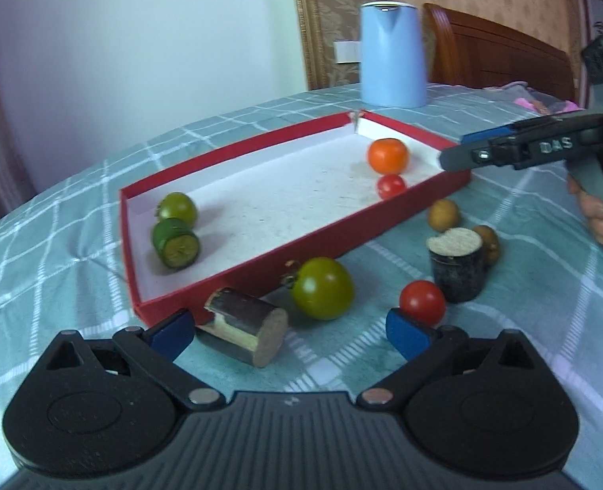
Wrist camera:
1. From where this photo was taken, how far away is the red tray at pixel x=260, y=266?
It's about 16.3cm away.
2. Please identify which of the spot at x=411, y=242 and the spot at x=455, y=199 is nearest the camera.
I'd say the spot at x=411, y=242.
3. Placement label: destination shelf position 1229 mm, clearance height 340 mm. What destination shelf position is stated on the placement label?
1229 mm.
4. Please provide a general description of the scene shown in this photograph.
A bed or similar surface covered with a green and white checked cloth holds a shallow container, around which several small fruits and cut pieces of produce are placed. Black gripper jaws occupy the foreground, and another dark gripper device reaches in from the right. A wooden headboard and a pale wall are visible in the background.
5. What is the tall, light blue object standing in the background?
It appears to be a pitcher or thermal jug.
6. what depth is the spot at x=62, y=347 at
Roughly 6.9cm.
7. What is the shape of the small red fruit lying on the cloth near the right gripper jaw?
Round.
